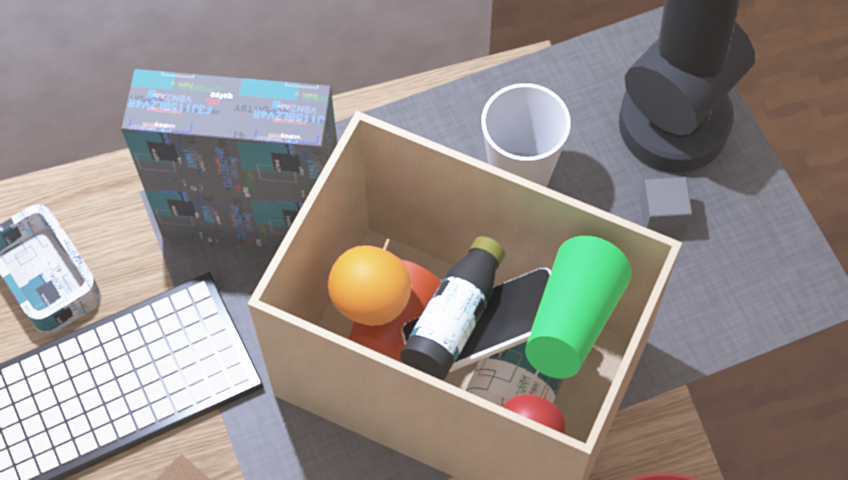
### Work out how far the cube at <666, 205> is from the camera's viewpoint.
Approximately 4.7ft.

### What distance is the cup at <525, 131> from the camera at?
Approximately 4.9ft.

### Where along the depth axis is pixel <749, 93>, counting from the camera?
Approximately 7.4ft.

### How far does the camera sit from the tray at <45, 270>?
Approximately 4.8ft.

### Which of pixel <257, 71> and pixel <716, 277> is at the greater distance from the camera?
Pixel <257, 71>.

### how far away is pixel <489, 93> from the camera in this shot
Approximately 5.1ft.

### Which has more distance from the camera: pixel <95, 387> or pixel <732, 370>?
Pixel <732, 370>.

